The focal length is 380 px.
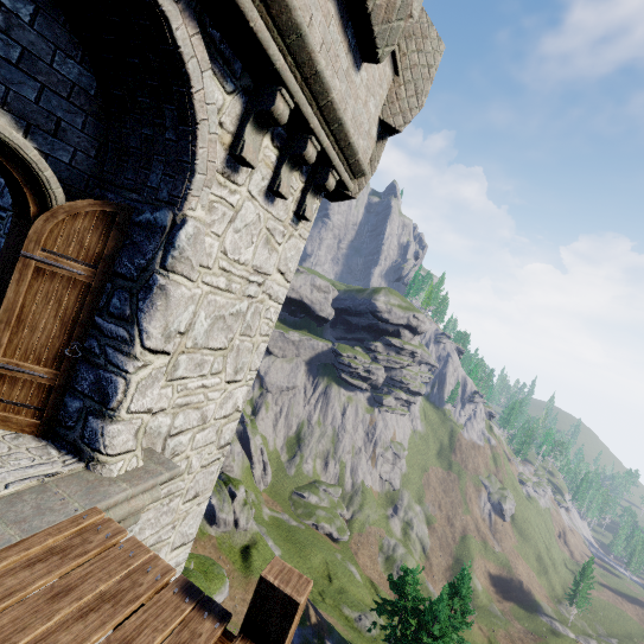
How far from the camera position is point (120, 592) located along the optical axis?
275 centimetres

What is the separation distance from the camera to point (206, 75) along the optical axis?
326cm

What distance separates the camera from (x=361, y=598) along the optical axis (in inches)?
2233

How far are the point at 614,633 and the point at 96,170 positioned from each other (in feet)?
366

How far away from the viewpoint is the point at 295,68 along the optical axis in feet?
12.9

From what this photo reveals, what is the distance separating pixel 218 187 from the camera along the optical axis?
13.4ft

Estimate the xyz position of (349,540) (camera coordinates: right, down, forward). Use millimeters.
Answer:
(4482, 37724, 68963)

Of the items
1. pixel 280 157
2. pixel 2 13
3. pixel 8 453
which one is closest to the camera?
pixel 2 13

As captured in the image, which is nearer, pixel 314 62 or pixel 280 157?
pixel 314 62

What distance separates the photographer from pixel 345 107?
5121 millimetres

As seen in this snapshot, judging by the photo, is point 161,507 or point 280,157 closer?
point 280,157

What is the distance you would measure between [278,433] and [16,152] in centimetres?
7676

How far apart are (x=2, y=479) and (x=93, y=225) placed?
8.42 ft

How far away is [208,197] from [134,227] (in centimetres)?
83

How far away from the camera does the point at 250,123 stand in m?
4.00

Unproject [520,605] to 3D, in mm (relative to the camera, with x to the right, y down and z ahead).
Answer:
(36208, 51969, 75710)

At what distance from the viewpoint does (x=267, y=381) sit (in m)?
77.4

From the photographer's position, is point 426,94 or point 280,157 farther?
point 426,94

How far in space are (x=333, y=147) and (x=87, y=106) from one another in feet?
10.6

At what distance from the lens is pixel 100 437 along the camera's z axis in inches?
150

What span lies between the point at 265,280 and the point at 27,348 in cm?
313

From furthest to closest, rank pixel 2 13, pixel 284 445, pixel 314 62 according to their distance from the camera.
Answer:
pixel 284 445
pixel 314 62
pixel 2 13

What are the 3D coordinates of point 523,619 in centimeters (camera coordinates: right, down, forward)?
(3495, 5177, 7199)
